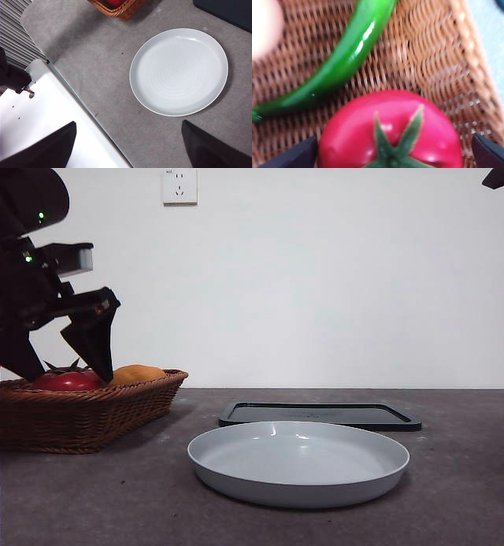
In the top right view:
Which way should the end effector shift to line up with the green pepper at [352, 42], left or right? -> Easy: left.
What's the remaining forward stroke to the pale pink fruit at [252, 20]? [inches] Round it. -> Around 2 in to go.
Does the TCP fall short of the green pepper at [352, 42] after 5 in along its heading? (Y/N) -> N
Is the fingertip distance to the tomato at [391, 146] shorter than 1 in? (Y/N) -> Y
